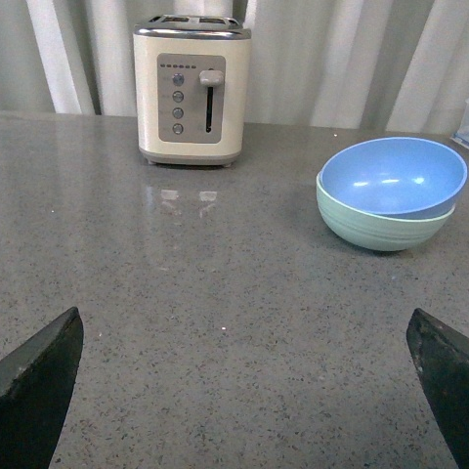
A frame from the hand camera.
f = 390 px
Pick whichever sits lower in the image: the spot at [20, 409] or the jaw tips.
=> the spot at [20, 409]
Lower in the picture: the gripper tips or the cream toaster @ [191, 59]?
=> the gripper tips
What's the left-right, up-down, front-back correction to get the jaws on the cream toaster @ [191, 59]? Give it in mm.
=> left 25 mm; up 24 mm; forward 443 mm
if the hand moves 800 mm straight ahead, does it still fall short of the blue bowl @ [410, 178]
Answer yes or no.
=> no
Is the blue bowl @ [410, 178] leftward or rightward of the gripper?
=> right
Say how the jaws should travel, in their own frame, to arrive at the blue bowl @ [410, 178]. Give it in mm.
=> right 220 mm; down 86 mm; forward 328 mm
